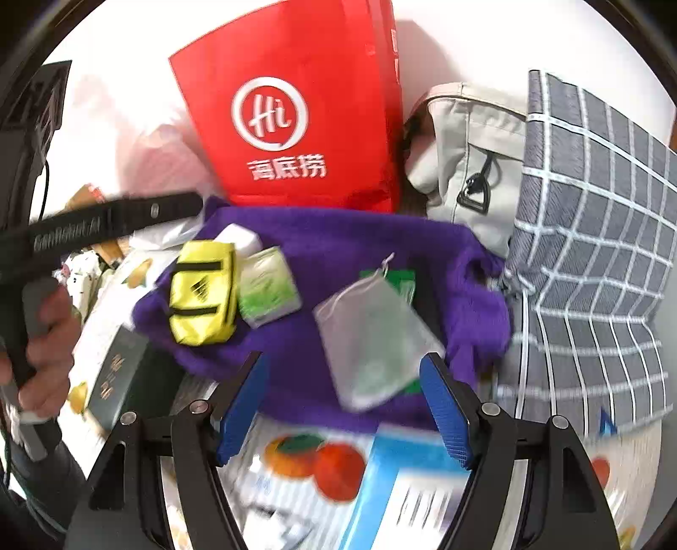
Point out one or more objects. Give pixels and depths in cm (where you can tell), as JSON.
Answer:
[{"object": "green sachet", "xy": [402, 279], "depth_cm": 25.0}, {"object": "grey checked cloth", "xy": [593, 254]}, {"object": "green tissue pack", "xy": [267, 288], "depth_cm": 24.5}, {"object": "white mesh bag", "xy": [372, 334]}, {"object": "grey backpack", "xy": [474, 152], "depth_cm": 20.1}, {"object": "yellow pouch", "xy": [203, 292], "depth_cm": 24.1}]

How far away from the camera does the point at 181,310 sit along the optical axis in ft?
0.77

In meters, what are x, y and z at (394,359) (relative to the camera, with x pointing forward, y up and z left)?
(0.193, -0.055, -0.039)

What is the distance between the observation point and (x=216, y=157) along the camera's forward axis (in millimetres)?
269

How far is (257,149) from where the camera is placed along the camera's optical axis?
247 millimetres

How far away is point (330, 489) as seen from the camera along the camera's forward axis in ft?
0.51

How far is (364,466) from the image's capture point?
16.5 cm

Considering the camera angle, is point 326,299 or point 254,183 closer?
point 326,299

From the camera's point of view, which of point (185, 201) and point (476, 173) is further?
point (476, 173)

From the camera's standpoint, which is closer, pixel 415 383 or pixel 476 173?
pixel 415 383

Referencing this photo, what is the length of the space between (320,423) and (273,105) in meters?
0.28

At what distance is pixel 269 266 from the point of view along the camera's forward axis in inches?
10.15

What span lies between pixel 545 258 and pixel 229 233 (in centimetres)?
33.2

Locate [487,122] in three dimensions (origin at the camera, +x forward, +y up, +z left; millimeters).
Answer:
(171, 147, -127)

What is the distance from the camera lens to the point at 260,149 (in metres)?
0.25

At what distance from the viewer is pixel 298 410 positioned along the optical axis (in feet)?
0.55

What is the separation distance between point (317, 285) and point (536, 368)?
0.721ft

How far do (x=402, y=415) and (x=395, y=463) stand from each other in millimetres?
51
